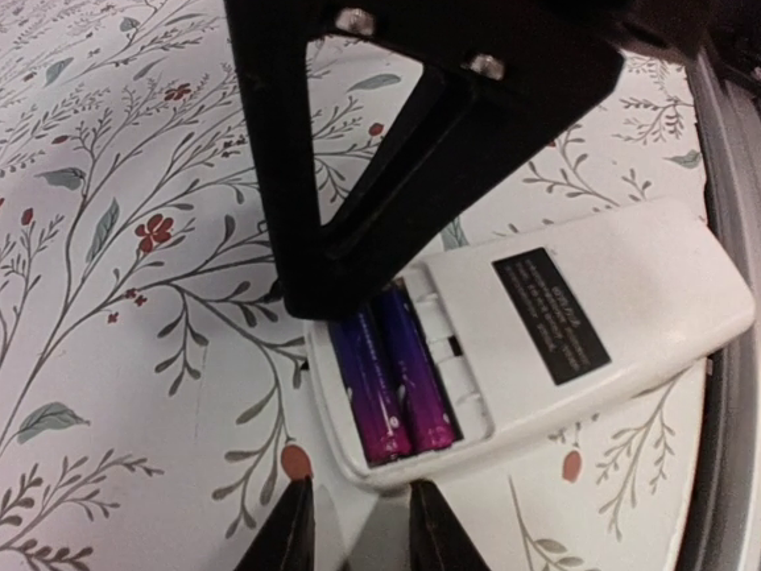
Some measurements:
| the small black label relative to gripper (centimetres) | right 5, up 3 and forward 2 |
